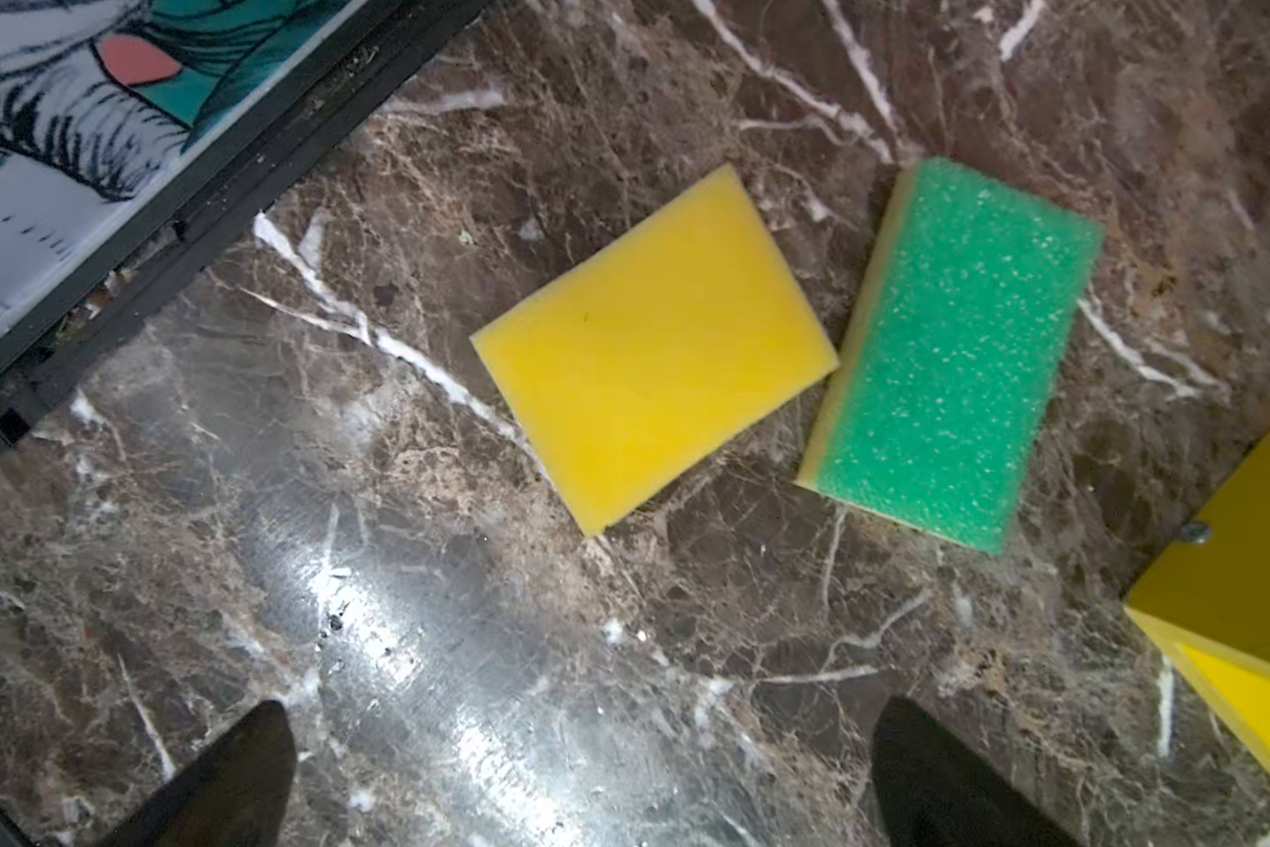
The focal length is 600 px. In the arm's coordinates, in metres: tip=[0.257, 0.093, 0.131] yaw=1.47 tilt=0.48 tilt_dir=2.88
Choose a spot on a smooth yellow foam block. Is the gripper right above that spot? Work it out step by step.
Smooth yellow foam block: pixel (674, 335)
Going straight down, the gripper lands at: (542, 543)
Offset right in the image: about 0.040 m
Offset up in the image: about 0.068 m
Image right, in the arm's axes = (cos(yaw), sin(yaw)) = (cos(1.47), sin(1.47)) = (0.101, 0.995)
Image up, in the arm's axes = (-sin(yaw), cos(yaw)) = (-0.995, 0.101)
Move = offset right * image right + offset up * image up = 0.040 * (0.101, 0.995) + 0.068 * (-0.995, 0.101) = (-0.064, 0.047) m
New position = tip + move = (0.257, 0.093) + (-0.064, 0.047) = (0.193, 0.140) m
Length of the move = sqrt((-0.064)^2 + 0.047^2) = 0.079 m
Lined up (within 0.02 m)? 0.079 >= 0.02, so no
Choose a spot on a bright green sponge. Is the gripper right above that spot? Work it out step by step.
Bright green sponge: pixel (981, 258)
Going straight down, the gripper lands at: (542, 543)
Offset right in the image: about 0.149 m
Offset up in the image: about 0.094 m
Image right, in the arm's axes = (cos(yaw), sin(yaw)) = (cos(1.47), sin(1.47)) = (0.101, 0.995)
Image up, in the arm's axes = (-sin(yaw), cos(yaw)) = (-0.995, 0.101)
Move = offset right * image right + offset up * image up = 0.149 * (0.101, 0.995) + 0.094 * (-0.995, 0.101) = (-0.078, 0.158) m
New position = tip + move = (0.257, 0.093) + (-0.078, 0.158) = (0.179, 0.251) m
Length of the move = sqrt((-0.078)^2 + 0.158^2) = 0.176 m
Lined up (within 0.02 m)? 0.176 >= 0.02, so no
